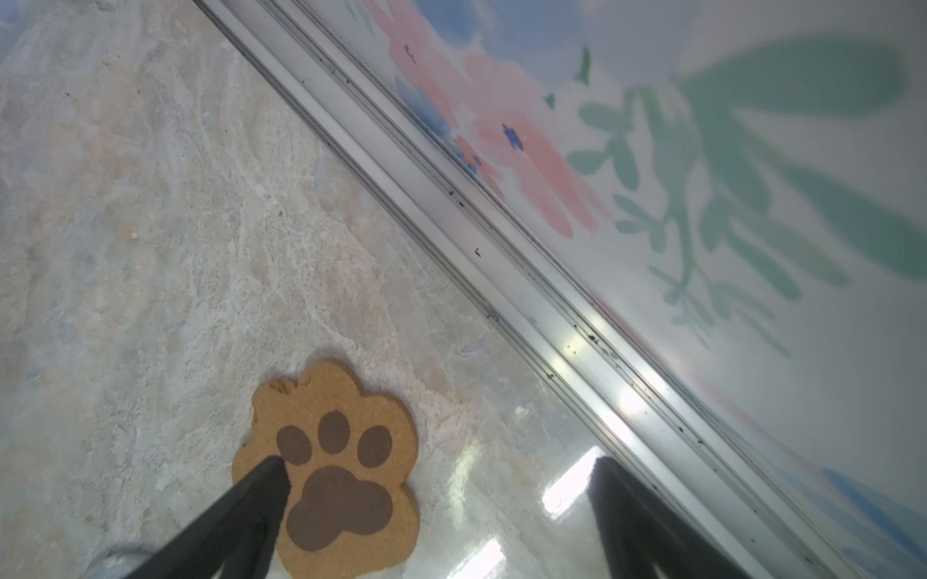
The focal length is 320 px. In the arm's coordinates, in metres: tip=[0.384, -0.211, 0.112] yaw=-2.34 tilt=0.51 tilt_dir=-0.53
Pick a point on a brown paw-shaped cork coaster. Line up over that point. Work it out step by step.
Brown paw-shaped cork coaster: pixel (341, 466)
Going straight down, the gripper lands at: (456, 385)
Error right in the image ≈ -0.067 m
Error up in the image ≈ -0.046 m
Image right, in the arm's axes = (cos(yaw), sin(yaw)) = (cos(-2.34), sin(-2.34)) = (-0.696, -0.718)
Image up, in the arm's axes = (-sin(yaw), cos(yaw)) = (0.718, -0.696)
Move = error right × image right + error up × image up = -0.067 × (-0.696, -0.718) + (-0.046) × (0.718, -0.696) = (0.014, 0.080) m
New position = tip + move = (0.384, -0.211) + (0.014, 0.080) = (0.398, -0.131) m
Distance to move = √(0.014² + 0.080²) = 0.081 m
Lined up before the move (within 0.02 m)? 0.081 ≥ 0.02, so no
